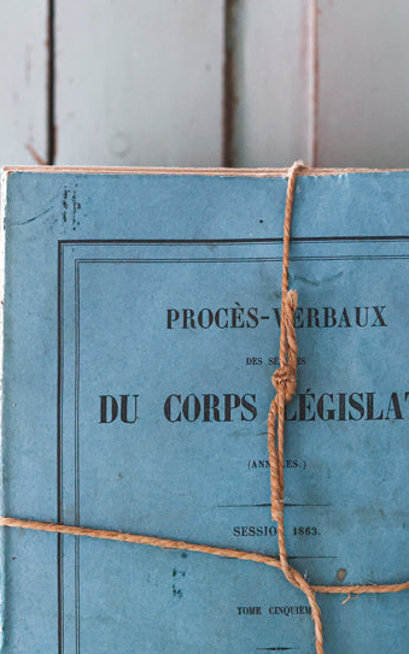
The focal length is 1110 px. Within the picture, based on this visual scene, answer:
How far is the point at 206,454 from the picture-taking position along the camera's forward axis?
533 millimetres

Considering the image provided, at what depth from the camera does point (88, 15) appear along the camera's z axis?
2.18 feet

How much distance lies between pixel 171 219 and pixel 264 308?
0.20 ft

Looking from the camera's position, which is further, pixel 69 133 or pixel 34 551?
pixel 69 133

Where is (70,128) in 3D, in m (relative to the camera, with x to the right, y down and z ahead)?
(-0.08, -0.12, 0.67)

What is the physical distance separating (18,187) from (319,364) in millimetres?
168

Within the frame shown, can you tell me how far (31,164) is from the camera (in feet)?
2.21

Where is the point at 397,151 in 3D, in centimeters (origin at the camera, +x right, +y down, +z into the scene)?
(11, -10, 65)

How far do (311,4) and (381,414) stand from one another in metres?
0.26

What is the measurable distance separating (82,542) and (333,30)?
1.08ft

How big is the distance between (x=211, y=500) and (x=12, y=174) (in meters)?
0.18

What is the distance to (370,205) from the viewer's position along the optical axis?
535 mm

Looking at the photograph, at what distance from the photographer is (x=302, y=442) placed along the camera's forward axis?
53 centimetres

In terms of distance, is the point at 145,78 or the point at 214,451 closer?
the point at 214,451

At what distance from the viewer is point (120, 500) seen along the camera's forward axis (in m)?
0.53

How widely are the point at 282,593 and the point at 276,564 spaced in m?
0.02

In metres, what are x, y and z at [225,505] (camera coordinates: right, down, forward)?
(0.01, 0.09, 0.53)

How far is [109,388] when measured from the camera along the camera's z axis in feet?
1.77

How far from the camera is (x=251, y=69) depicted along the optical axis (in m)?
0.66

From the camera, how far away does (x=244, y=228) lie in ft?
1.77

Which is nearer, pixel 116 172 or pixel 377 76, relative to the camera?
pixel 116 172
